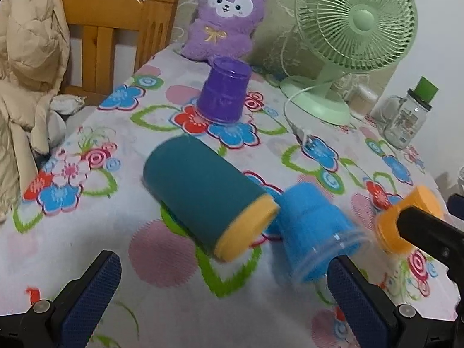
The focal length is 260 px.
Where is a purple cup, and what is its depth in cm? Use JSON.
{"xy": [224, 90], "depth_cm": 30.8}
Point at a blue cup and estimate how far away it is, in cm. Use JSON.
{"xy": [317, 231], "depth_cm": 18.0}
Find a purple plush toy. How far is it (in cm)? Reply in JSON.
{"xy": [226, 16], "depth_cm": 41.6}
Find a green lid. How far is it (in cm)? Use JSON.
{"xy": [426, 90], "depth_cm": 40.7}
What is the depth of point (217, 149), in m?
0.31
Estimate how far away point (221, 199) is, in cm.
18.1
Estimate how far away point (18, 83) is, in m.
0.41
